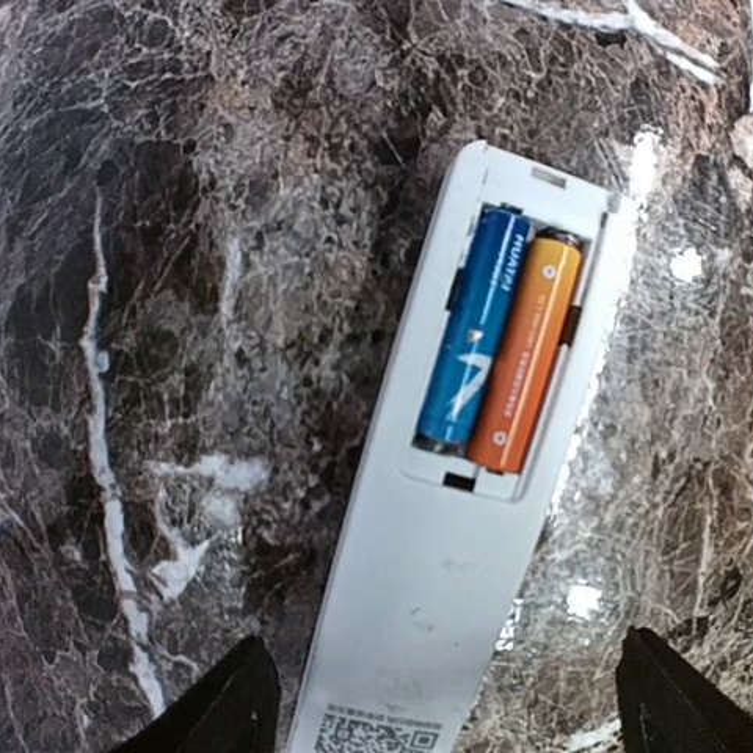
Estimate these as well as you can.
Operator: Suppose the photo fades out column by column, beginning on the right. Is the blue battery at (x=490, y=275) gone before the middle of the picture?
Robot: yes
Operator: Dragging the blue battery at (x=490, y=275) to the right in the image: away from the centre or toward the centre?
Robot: away from the centre
